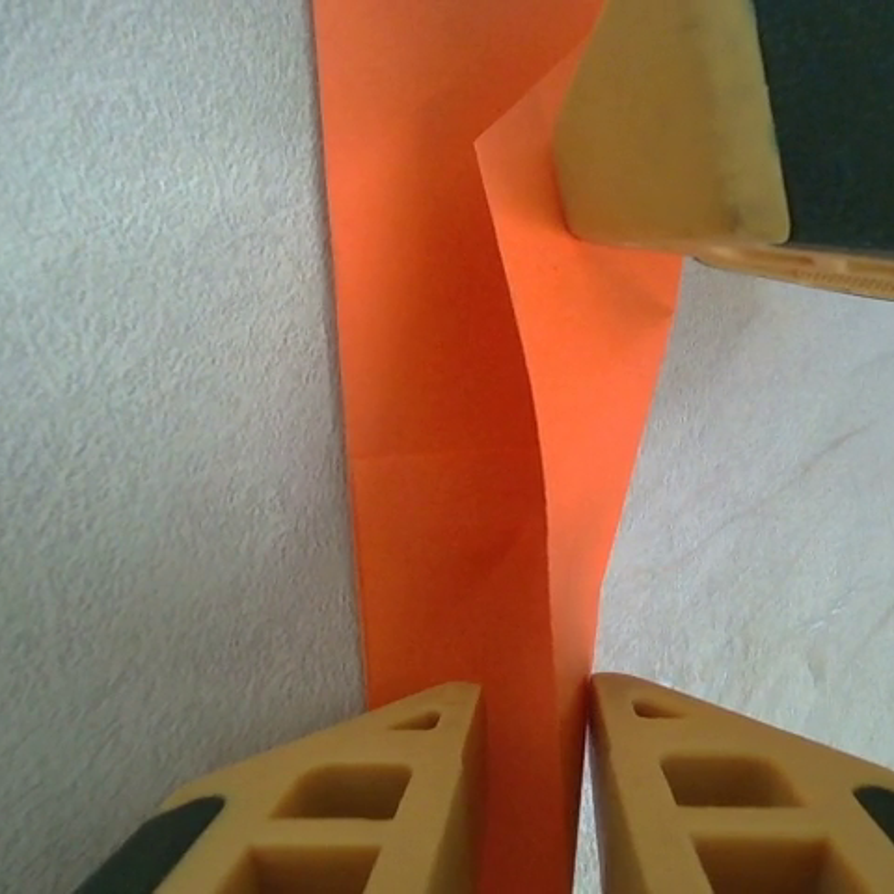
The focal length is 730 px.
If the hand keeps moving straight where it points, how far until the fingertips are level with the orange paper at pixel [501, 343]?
0.033 metres.

